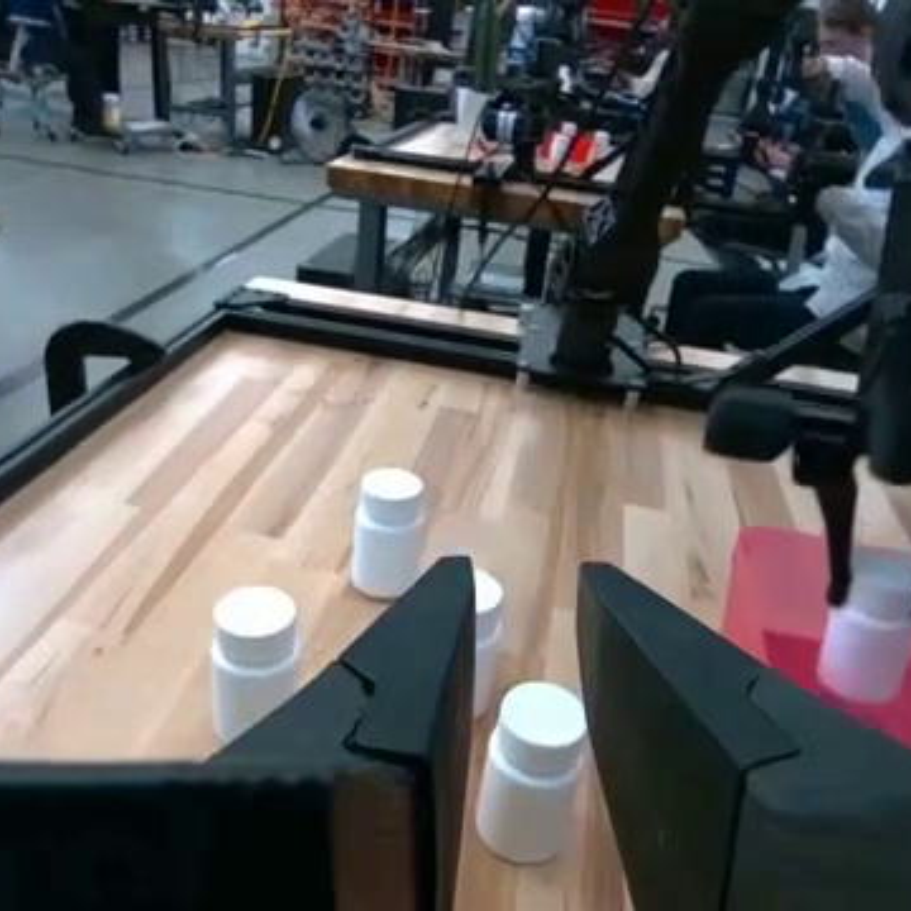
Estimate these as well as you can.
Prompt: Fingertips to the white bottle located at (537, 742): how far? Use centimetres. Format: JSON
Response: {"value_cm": 23}

